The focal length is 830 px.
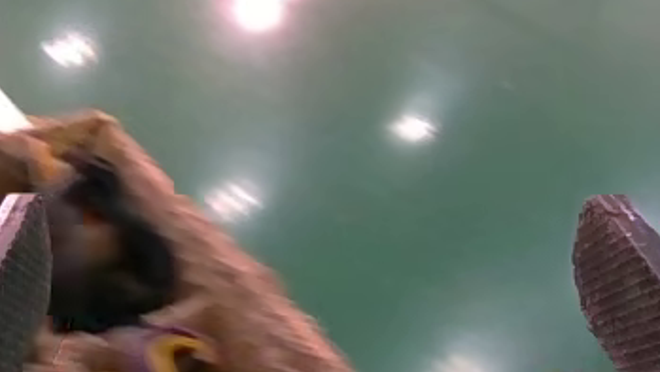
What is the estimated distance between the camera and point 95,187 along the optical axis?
458 millimetres

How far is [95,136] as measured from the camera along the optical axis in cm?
51.2

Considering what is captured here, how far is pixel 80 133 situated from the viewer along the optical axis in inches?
19.90

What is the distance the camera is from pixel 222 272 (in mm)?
451

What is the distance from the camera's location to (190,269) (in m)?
0.469
